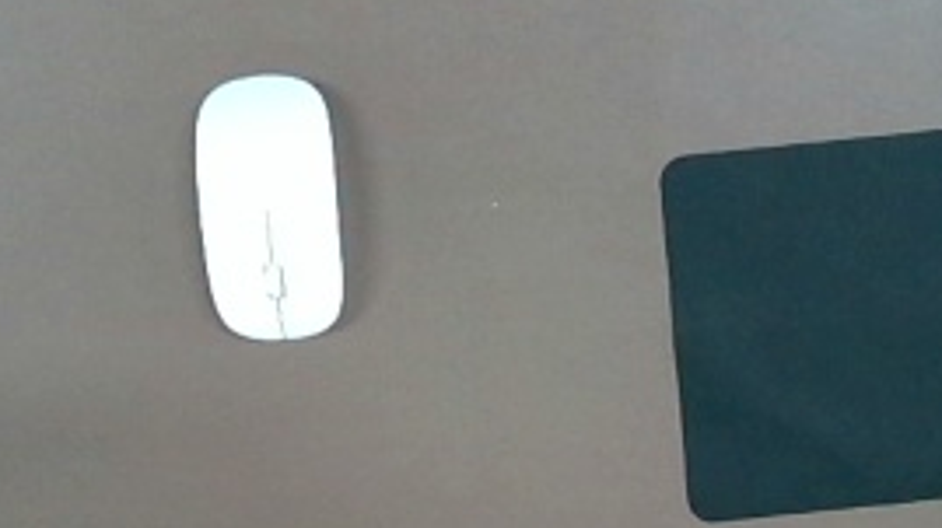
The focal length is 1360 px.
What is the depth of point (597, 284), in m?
0.589
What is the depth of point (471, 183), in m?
0.583
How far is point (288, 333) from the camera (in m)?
0.591
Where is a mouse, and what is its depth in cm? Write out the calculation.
Pixel: (264, 124)
Edge pixels: (260, 74), (277, 339)
Apparent size = sqrt((277 - 260)^2 + (339 - 74)^2) = 266 px
Actual size: about 11.4 cm
Depth = focal length * actual size / apparent size = 1360 * 11.4 / 266 = 58.3 cm
